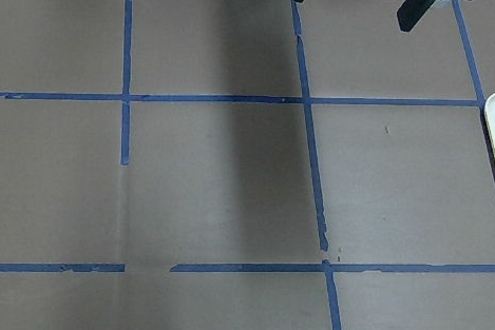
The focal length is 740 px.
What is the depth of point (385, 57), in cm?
102.7
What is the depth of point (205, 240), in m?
0.871
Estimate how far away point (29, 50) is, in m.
1.000
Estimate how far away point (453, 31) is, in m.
1.047
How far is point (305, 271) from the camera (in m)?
0.862
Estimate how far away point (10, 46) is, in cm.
100.1
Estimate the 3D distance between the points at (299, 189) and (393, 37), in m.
0.292
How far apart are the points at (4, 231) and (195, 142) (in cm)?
26.1
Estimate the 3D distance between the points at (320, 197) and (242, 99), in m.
0.172
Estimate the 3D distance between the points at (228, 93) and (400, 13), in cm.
42.3
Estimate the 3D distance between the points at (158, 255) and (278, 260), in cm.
14.1
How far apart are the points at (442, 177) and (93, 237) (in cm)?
44.7
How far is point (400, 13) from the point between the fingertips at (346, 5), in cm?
4.5
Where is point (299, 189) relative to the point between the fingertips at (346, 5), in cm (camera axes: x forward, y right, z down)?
34.6, 1.8, 15.6
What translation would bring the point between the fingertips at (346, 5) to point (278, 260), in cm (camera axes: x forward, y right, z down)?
29.9, -1.4, 23.8
